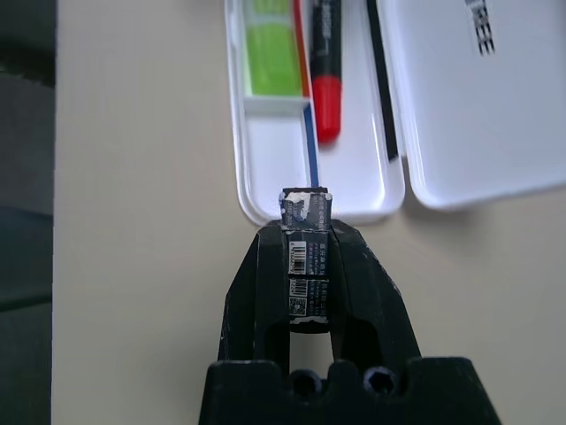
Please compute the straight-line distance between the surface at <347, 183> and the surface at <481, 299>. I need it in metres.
0.110 metres
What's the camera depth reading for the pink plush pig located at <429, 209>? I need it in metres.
Not in this picture
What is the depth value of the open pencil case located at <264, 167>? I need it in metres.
0.181 metres
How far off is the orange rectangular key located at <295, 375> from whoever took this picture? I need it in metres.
Not visible
